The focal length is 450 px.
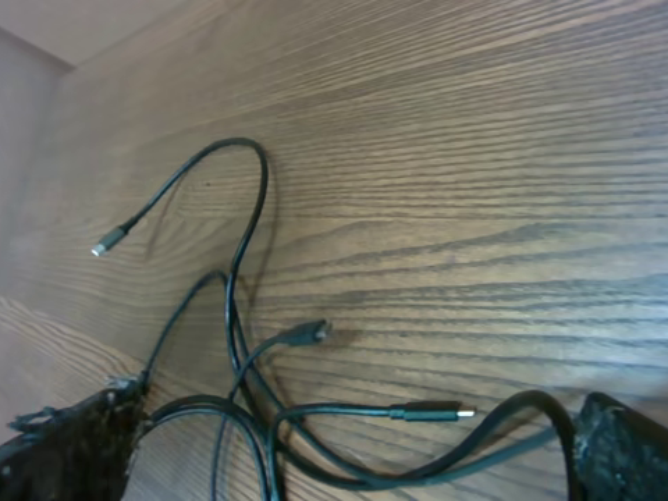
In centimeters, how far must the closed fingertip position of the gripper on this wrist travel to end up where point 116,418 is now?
4.7

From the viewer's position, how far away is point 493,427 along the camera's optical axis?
181mm

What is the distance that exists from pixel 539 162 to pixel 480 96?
5.1 centimetres

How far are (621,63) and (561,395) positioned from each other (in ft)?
0.46

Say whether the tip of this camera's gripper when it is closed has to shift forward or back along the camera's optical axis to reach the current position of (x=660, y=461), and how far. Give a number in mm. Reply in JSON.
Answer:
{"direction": "back", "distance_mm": 29}

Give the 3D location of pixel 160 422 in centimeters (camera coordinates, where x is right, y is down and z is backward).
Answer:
(-12.7, 12.7, -34.0)

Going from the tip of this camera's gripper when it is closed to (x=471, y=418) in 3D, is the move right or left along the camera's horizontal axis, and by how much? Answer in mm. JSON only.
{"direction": "right", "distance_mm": 53}

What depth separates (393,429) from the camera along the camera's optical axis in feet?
0.69

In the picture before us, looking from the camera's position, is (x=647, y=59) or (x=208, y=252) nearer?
(x=647, y=59)

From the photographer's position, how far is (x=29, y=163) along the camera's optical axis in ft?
2.60

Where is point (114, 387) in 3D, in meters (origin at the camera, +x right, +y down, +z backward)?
(-0.190, 0.119, -0.404)

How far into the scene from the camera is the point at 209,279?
34.4cm

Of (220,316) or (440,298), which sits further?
(220,316)

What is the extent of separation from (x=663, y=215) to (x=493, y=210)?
0.07m

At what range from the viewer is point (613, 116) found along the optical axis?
177 mm

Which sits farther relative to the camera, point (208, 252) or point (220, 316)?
point (208, 252)

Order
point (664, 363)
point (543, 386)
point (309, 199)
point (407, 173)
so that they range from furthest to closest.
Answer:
point (309, 199) → point (407, 173) → point (543, 386) → point (664, 363)

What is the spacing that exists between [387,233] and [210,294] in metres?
0.16

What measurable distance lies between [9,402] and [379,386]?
555mm

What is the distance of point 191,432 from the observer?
316 millimetres

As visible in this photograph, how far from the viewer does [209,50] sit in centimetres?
44.1

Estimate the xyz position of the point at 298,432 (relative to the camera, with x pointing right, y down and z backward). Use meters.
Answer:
(-0.019, 0.099, -0.248)

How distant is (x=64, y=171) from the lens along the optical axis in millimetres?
649

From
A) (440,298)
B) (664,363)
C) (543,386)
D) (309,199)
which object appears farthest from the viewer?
(309,199)

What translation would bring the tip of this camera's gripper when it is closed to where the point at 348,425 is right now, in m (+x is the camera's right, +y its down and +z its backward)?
(0.002, 0.054, -0.135)

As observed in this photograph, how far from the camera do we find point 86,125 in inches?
24.99

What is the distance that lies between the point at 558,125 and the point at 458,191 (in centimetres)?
5.3
